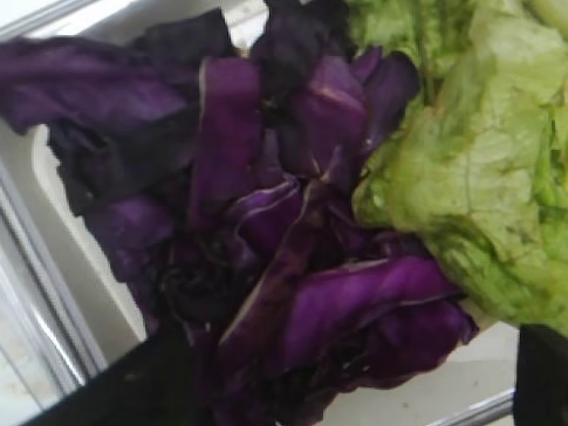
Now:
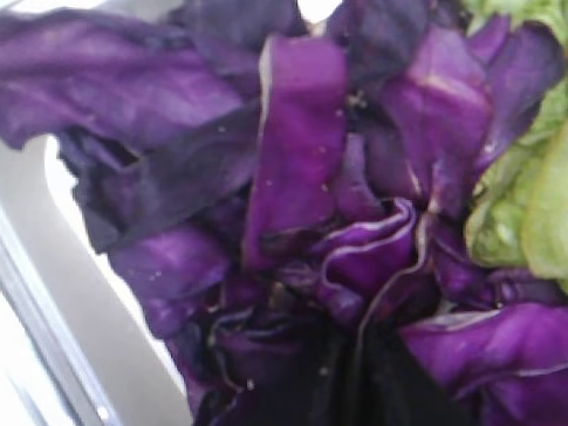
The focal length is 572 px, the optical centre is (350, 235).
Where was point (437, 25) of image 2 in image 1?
[328, 52]
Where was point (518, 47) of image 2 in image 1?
[388, 69]
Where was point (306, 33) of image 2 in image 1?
[233, 55]
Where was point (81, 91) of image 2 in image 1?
[69, 94]
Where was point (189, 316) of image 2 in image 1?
[145, 263]
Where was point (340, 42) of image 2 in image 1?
[257, 62]
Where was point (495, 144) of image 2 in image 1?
[373, 138]
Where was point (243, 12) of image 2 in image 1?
[186, 40]
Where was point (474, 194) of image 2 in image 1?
[361, 176]
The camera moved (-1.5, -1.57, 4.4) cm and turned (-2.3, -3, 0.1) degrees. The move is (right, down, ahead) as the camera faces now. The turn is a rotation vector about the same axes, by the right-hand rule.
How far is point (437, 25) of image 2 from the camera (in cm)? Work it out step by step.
Match in image 1: (328, 52)
Lens distortion: small
Without the rotation = (328, 52) rotated by (2.3, 3, -0.1) degrees = (358, 26)
Shift in x = 358 - 437 = -79 px
Pixels from centre = 358 - 350 = 8 px
Depth = (focal length * move right - pixels from centre * move ahead) / shift = (572 * (-1.5) - 8 * 4.4) / (-79) = (-858 - 35.2) / (-79) = -893.2 / (-79) = 11.3 cm
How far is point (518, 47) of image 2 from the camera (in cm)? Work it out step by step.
Match in image 1: (388, 69)
Lens distortion: small
Without the rotation = (388, 69) rotated by (2.3, 3, -0.1) degrees = (419, 43)
Shift in x = 419 - 518 = -99 px
Pixels from centre = 419 - 350 = 69 px
Depth = (focal length * move right - pixels from centre * move ahead) / shift = (572 * (-1.5) - 69 * 4.4) / (-99) = (-858 - 303.6) / (-99) = -1161.6 / (-99) = 11.7 cm
